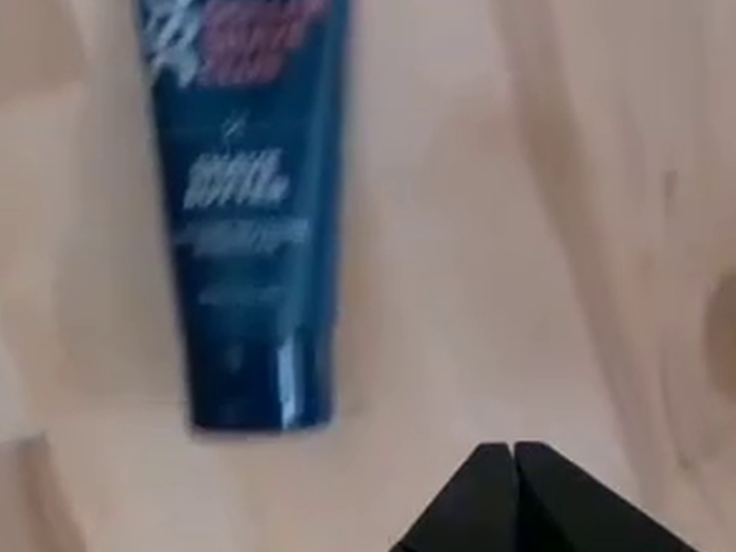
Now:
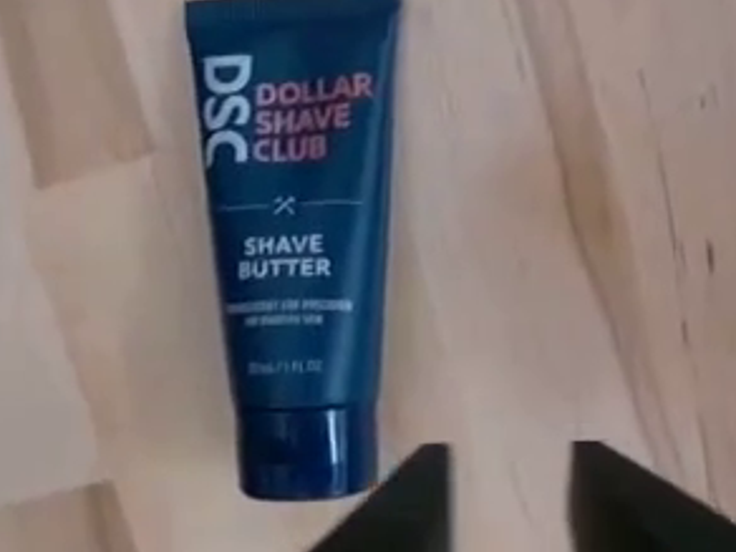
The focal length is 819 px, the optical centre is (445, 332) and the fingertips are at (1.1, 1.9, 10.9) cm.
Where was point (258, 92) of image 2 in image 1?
[205, 11]
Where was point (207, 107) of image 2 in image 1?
[150, 27]
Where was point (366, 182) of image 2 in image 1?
[321, 103]
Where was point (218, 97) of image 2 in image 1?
[161, 16]
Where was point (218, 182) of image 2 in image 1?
[163, 103]
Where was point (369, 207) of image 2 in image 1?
[324, 129]
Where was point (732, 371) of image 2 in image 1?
[693, 301]
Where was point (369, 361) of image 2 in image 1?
[325, 286]
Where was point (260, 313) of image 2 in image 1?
[210, 242]
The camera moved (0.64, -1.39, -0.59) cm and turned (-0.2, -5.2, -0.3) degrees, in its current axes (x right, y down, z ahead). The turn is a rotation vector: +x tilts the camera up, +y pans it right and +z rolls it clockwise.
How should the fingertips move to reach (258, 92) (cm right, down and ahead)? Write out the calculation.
Match in image 1: (205, 11)
Lens distortion: small
Corrected for the turn = (205, 11) rotated by (0.2, 5.2, 0.3) degrees = (285, 14)
Disparity in y = 14 - 92 = -78 px
Pixels from centre = 14 - 332 = -318 px
Depth = (focal length * move down - pixels from centre * move ahead) / disparity = (819 * (-1.39) - (-318) * (-0.59)) / (-78) = (-1138.41 - 187.62) / (-78) = -1326.03 / (-78) = 17.0 cm
Right of the camera = (x - centre x) * depth / focal length = (258 - 445) * 17.0 / 819 = -3.9 cm
Down from the camera = (y - centre y) * depth / focal length = (92 - 332) * 17.0 / 819 = -5.0 cm
Offset = (right, down, depth) - fingertips = (-3.9, -5.0, 17.0) - (1.1, 1.9, 10.9) = (-5.0, -6.9, 6.1) cm
Would the fingertips close on that exact spot? no
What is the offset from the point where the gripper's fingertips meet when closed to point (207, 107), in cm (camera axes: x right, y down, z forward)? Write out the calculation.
Match in image 1: (150, 27)
Lens distortion: small
Corrected for the turn = (150, 27) rotated by (0.2, 5.2, 0.3) degrees = (233, 31)
Disparity in y = 31 - 107 = -76 px
Pixels from centre = 31 - 332 = -301 px
Depth = (focal length * move down - pixels from centre * move ahead) / disparity = (819 * (-1.39) - (-301) * (-0.59)) / (-76) = (-1138.41 - 177.59) / (-76) = -1316 / (-76) = 17.3 cm
Right of the camera = (x - centre x) * depth / focal length = (207 - 445) * 17.3 / 819 = -5.0 cm
Down from the camera = (y - centre y) * depth / focal length = (107 - 332) * 17.3 / 819 = -4.8 cm
Offset = (right, down, depth) - fingertips = (-5.0, -4.8, 17.3) - (1.1, 1.9, 10.9) = (-6.1, -6.7, 6.4) cm
Would the fingertips close on that exact spot? no
